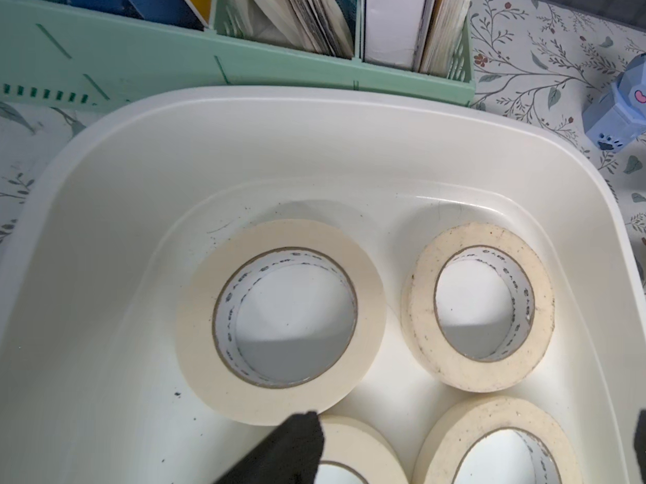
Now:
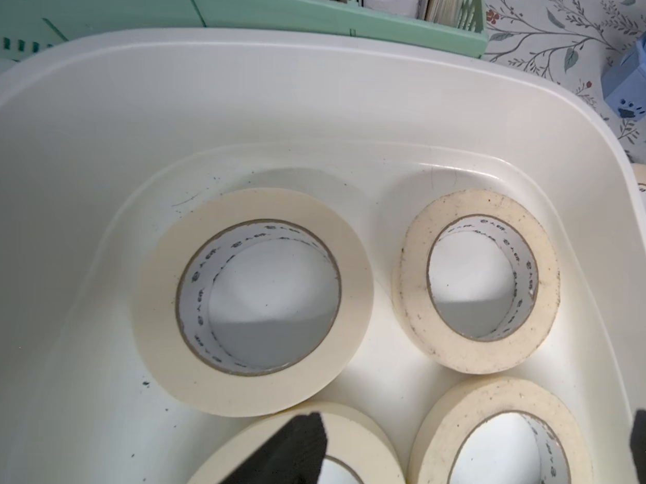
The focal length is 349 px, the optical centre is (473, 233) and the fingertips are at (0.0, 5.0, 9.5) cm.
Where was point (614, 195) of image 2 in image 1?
[603, 231]
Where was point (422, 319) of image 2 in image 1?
[429, 340]
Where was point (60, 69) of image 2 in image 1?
[120, 130]
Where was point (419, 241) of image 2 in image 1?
[427, 268]
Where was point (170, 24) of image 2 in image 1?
[201, 83]
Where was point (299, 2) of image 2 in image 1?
[310, 60]
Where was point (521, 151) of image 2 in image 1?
[519, 191]
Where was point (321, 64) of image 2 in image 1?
[331, 113]
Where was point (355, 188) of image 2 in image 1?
[370, 220]
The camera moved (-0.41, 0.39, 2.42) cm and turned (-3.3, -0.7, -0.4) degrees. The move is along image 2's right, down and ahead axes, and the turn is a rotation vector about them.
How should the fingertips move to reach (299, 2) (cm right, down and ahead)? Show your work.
Match in image 1: (310, 60)
Lens distortion: small
With the camera's turn undone = (310, 60) rotated by (3.3, 0.7, 0.4) degrees = (312, 34)
Disparity in y = 34 − 2 = 32 px
Pixels from centre = 34 − 233 = -199 px
Depth = (focal length × move down − pixels from centre × move ahead) ÷ disparity = (349 × 0.39 − (-199) × 2.42) ÷ 32 = (136.11 − (-481.58)) ÷ 32 = 617.69 ÷ 32 = 19.3 cm
Right of the camera ≈ -9.6 cm
Down from the camera ≈ -12.0 cm
From the fingertips = (right, down, depth) − fingertips = (-9.6, -12.0, 19.3) − (0.0, 5.0, 9.5) = (-9.6, -17.0, 9.8) cm
If I closed now, would that point be between the fingertips? no
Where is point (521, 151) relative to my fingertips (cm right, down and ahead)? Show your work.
Match in image 1: (519, 191)
Lens distortion: small, but non-square pixels can throw off triangulation
Depth ≈ 27.6 cm
Right of the camera ≈ 3.8 cm
Down from the camera ≈ -6.0 cm
From the fingertips = (right, down, depth) − fingertips = (3.8, -6.0, 27.6) − (0.0, 5.0, 9.5) = (3.8, -11.0, 18.1) cm
If I closed now, would that point be between the fingertips? no
